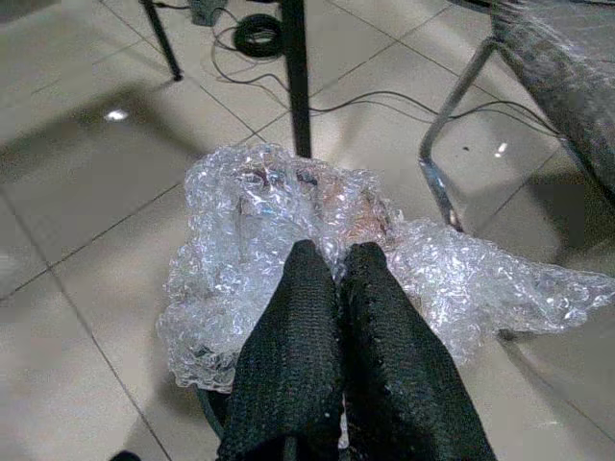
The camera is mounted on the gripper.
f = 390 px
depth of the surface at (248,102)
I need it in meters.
0.992
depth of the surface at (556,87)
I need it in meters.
0.470
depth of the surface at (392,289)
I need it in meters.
0.074
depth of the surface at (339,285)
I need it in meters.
0.092
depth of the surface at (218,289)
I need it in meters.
0.122
